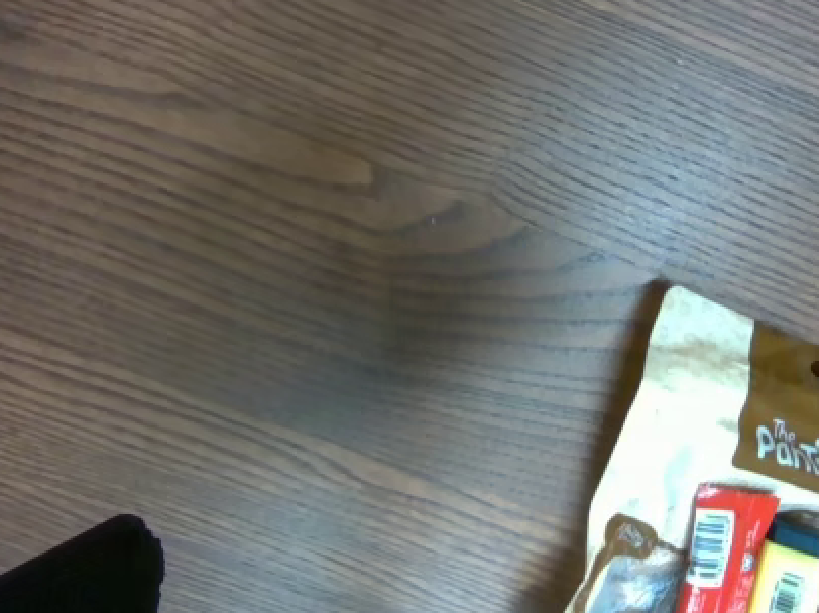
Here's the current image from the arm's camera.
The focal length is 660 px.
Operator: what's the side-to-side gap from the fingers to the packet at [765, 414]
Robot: right by 11.0 cm
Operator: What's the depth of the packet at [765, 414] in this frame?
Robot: 26.3 cm
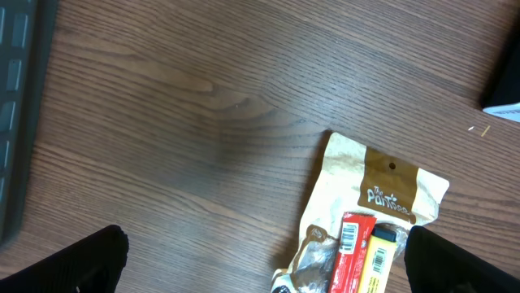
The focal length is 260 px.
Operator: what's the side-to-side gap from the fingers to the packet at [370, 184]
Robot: right by 11.0 cm
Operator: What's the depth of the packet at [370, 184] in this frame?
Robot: 26.3 cm
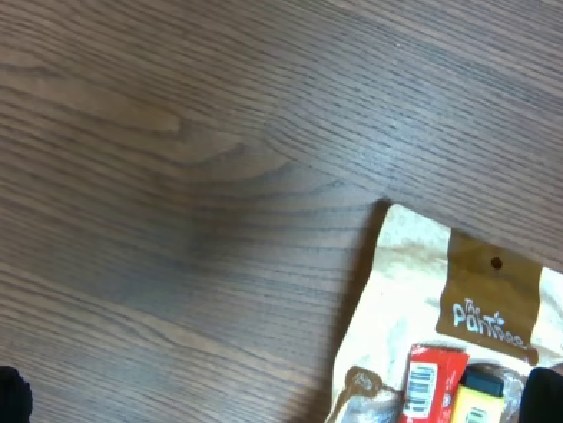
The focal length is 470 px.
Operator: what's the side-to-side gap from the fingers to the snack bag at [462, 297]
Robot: right by 11.2 cm
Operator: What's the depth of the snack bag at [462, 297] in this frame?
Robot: 26.4 cm
